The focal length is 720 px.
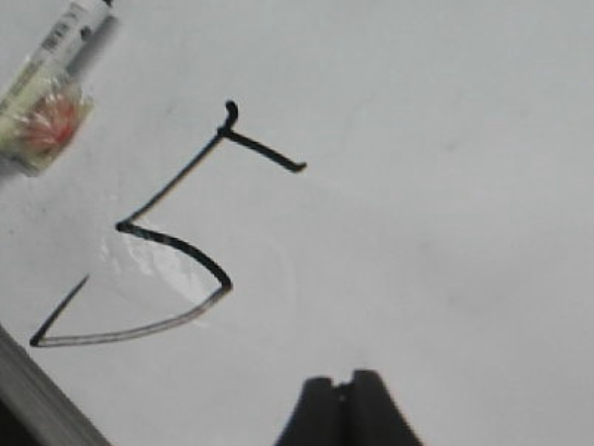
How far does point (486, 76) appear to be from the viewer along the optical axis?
0.939 feet

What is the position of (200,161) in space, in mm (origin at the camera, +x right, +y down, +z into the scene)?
(-42, -27, 323)

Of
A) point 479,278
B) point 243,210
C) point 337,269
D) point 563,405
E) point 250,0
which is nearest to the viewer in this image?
point 563,405

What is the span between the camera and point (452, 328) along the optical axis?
0.26 meters

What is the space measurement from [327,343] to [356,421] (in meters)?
0.18

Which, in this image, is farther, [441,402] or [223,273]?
[223,273]

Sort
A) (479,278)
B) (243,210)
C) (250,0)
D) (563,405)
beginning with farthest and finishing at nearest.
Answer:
1. (250,0)
2. (243,210)
3. (479,278)
4. (563,405)

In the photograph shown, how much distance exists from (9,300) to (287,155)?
0.467 ft

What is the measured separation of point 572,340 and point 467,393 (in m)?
0.04

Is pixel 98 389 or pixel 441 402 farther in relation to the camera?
pixel 98 389

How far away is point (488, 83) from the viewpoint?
0.28 meters

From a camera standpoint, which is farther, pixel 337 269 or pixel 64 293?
pixel 64 293

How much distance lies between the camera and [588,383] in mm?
241

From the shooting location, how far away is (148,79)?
347 mm

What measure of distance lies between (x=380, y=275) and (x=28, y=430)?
0.16 metres

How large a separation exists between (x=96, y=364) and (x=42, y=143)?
107mm

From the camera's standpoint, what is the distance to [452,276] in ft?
0.88

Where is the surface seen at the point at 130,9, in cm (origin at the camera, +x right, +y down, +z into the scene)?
(-8.1, -10.4, 36.3)

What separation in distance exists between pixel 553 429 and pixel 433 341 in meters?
0.05

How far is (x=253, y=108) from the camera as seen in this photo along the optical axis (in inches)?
12.66

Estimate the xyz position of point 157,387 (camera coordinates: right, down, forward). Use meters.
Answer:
(-0.056, 0.067, 0.298)

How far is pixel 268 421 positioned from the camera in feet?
0.91

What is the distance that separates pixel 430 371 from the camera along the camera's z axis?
0.26 metres
